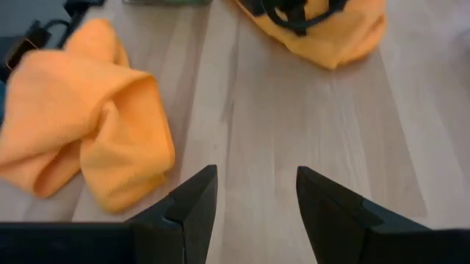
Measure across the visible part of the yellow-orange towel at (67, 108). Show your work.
Actual span ~ 17.7 cm
Edge pixels: (37, 51), (121, 210)
Span in pixels = sqrt((121 - 37)**2 + (210 - 51)**2) = 180 px
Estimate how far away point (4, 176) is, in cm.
22.3
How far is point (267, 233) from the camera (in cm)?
21.3
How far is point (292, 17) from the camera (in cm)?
26.6
